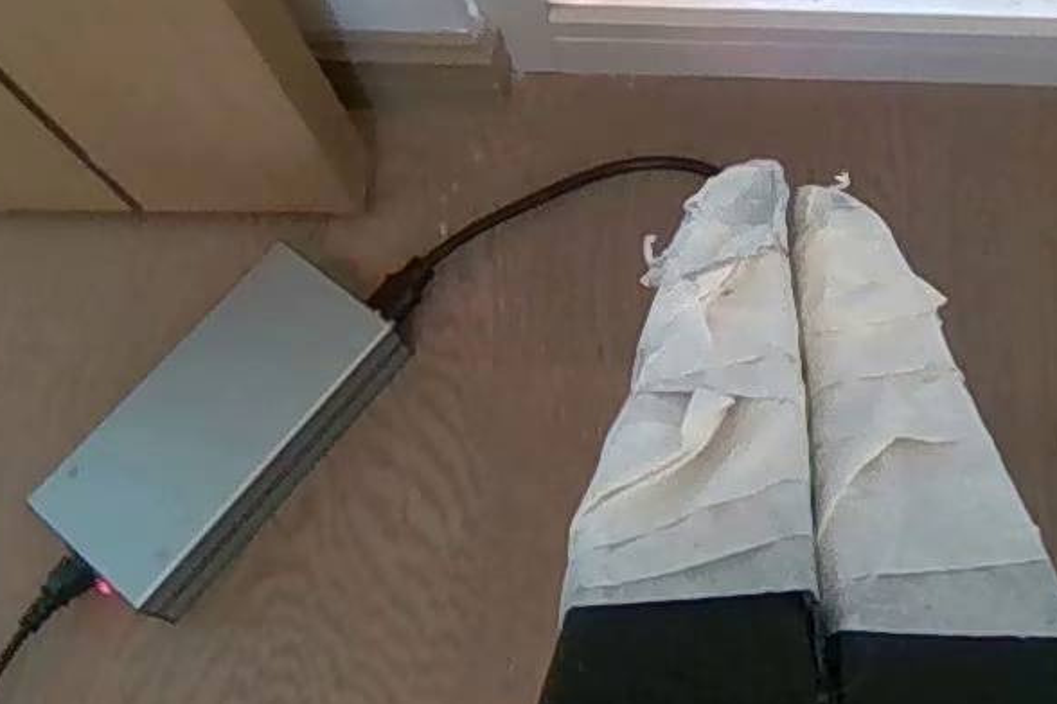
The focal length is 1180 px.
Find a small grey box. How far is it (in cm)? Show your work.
Position in the image: (198, 453)
Opposite edges: (94, 566), (352, 296)
Apparent span = √((352 − 94)² + (566 − 296)²) = 373 px
True span ≈ 20.7 cm
Distance = focal length × true span / apparent span = 1180 × 20.7 / 373 = 65.5 cm
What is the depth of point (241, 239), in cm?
80.3
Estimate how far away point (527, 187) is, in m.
0.813
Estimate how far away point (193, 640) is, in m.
0.692
